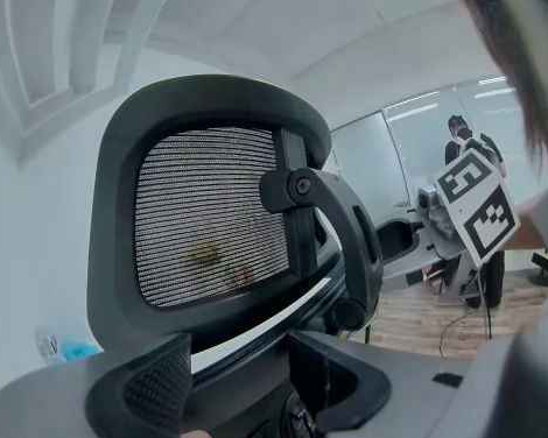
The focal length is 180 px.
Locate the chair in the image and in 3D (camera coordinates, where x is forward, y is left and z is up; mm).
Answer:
[205,216], at (118, 48, 3)

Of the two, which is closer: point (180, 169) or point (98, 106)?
point (180, 169)

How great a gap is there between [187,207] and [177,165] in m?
0.031

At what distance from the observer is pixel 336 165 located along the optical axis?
2525 mm

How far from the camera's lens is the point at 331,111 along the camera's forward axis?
2409mm

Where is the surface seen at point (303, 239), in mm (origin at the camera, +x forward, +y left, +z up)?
(149, -25, -17)

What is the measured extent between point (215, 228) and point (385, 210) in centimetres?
268.3

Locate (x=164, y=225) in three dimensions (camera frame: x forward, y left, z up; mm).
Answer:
(103, 72, -3)

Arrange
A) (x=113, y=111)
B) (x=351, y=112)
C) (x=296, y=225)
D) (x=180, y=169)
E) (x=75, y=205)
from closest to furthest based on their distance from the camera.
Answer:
(x=180, y=169) → (x=296, y=225) → (x=75, y=205) → (x=113, y=111) → (x=351, y=112)

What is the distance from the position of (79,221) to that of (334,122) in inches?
114.78

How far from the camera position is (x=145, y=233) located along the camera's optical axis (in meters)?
0.095

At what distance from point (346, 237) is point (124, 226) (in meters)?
0.153

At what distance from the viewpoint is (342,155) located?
2.475m

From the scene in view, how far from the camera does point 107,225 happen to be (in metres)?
0.081

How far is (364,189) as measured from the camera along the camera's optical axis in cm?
239.8

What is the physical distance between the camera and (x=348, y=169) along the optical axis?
2462mm

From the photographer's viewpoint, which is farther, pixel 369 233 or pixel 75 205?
pixel 75 205

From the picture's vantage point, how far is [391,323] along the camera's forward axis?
138.9cm
